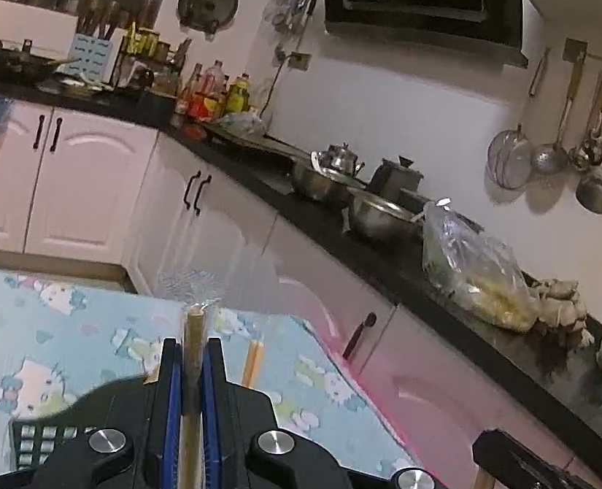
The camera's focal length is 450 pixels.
Input: What's the distance from my viewpoint to the surface at x=28, y=362?
Output: around 0.42 m
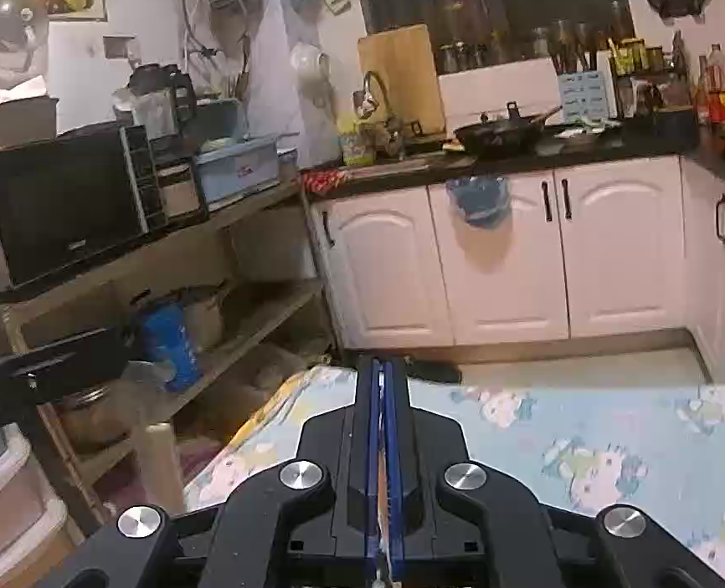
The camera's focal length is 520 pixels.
Input: What's the distance from my viewpoint to the surface at x=456, y=158?
Output: around 1.70 m
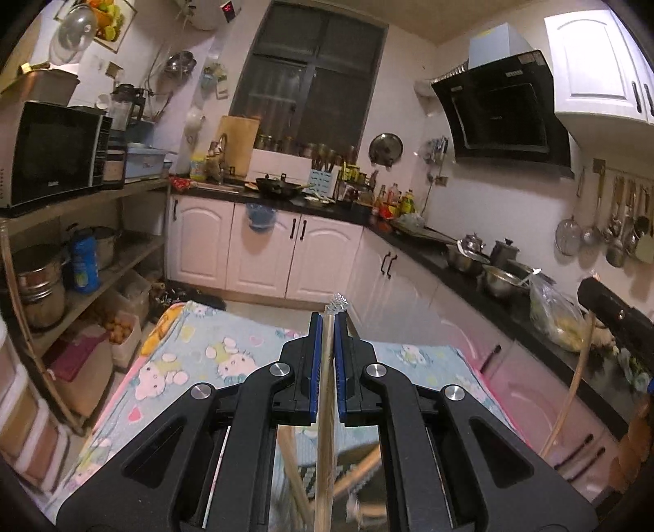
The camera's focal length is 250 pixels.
Input: What's the distance from my viewpoint to the surface at x=380, y=250?
Output: around 1.37 m
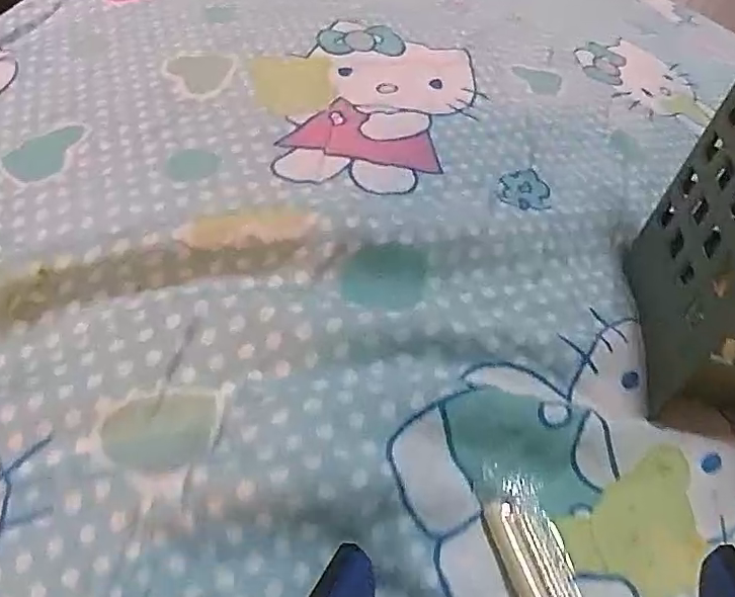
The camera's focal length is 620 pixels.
Input: What's the distance from my viewpoint to the surface at x=650, y=522?
Output: around 0.13 m
